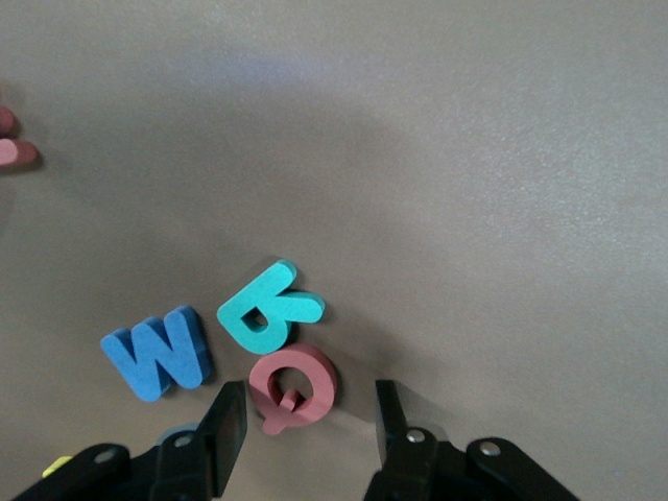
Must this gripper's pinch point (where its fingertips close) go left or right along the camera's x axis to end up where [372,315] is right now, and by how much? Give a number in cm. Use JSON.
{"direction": "right", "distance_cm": 2.4}

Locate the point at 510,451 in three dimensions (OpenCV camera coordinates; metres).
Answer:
(0.046, 0.052, 0.105)

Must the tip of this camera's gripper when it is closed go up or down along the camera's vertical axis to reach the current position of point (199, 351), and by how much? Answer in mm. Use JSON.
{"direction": "up", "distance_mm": 21}

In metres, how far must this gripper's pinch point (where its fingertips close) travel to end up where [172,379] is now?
0.057

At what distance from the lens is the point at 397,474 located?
3.63 inches

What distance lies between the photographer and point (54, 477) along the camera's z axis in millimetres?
98

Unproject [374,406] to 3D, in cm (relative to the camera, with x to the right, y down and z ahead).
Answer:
(1.5, 6.0, 15.6)

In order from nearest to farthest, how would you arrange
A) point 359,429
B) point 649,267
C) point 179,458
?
point 179,458, point 649,267, point 359,429

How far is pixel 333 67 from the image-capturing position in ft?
0.432

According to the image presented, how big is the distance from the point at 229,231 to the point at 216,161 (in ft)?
0.083

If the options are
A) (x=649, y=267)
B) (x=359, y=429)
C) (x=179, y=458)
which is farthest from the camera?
(x=359, y=429)

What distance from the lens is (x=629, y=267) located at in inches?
5.28

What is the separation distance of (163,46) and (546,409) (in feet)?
0.618

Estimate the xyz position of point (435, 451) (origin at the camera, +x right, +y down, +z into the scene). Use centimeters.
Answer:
(2.7, 5.4, 10.9)

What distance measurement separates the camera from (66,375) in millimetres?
171

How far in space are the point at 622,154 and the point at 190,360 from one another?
0.540 feet

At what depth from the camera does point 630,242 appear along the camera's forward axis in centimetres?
13.3

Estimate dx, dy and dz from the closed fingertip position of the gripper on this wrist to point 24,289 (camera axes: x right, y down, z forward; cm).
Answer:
(-11.7, -4.4, 0.0)

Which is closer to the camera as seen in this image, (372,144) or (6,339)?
(372,144)

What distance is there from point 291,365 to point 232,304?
32 mm

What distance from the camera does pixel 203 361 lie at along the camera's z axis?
0.156 metres

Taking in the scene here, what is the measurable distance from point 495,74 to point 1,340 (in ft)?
0.719

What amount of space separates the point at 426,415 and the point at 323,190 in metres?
0.094

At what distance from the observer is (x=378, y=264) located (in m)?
0.144

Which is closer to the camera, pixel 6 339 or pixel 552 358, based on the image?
pixel 552 358

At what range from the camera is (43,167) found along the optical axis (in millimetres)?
152

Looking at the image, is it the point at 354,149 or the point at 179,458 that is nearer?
the point at 179,458
